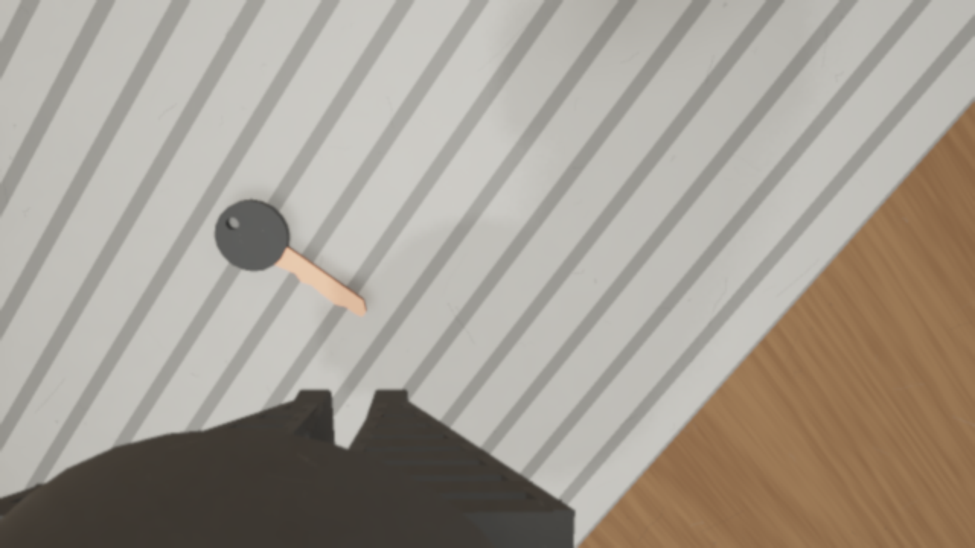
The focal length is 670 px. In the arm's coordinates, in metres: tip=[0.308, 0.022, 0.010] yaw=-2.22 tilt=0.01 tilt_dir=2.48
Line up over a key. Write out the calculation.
Key: pixel (273, 248)
Where the gripper would land: (400, 296)
Error right in the picture ~ -0.039 m
Error up in the picture ~ 0.017 m
Picture right, in the arm's axes = (cos(yaw), sin(yaw)) = (cos(-2.22), sin(-2.22)) = (-0.605, -0.797)
Picture up, in the arm's axes = (-sin(yaw), cos(yaw)) = (0.797, -0.605)
Move = error right * picture right + error up * picture up = -0.039 * (-0.605, -0.797) + 0.017 * (0.797, -0.605) = (0.037, 0.021) m
New position = tip + move = (0.308, 0.022) + (0.037, 0.021) = (0.345, 0.043) m
Distance to move = sqrt(0.037**2 + 0.021**2) = 0.043 m
Already lined up (within 0.02 m)? 0.043 >= 0.02, so no
